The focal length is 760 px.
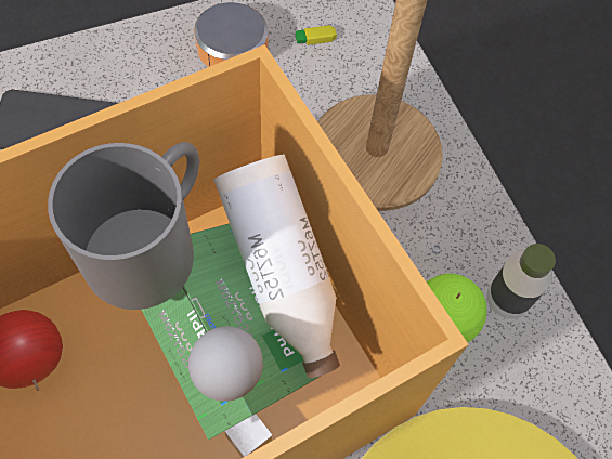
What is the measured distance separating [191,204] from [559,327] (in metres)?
0.399

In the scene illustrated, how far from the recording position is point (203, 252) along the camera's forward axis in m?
0.653

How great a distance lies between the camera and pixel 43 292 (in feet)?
2.496

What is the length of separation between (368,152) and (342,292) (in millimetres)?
189

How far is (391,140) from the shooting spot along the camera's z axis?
2.779 feet

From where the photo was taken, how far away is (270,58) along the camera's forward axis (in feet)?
2.071

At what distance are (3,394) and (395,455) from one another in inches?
14.47

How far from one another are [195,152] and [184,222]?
62 millimetres

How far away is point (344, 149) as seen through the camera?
0.839 metres

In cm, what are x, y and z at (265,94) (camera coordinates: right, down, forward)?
(-3.5, -11.7, 66.2)

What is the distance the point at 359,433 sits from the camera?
612 millimetres

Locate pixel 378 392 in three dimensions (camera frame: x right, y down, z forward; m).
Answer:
(0.049, 0.110, 0.509)

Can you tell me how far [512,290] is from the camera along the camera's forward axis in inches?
28.29

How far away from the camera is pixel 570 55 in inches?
81.11

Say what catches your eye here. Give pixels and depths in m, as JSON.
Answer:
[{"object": "plug", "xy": [315, 35], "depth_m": 0.911}, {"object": "cube", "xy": [248, 435], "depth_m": 0.676}, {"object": "ball", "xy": [225, 364], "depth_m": 0.557}]
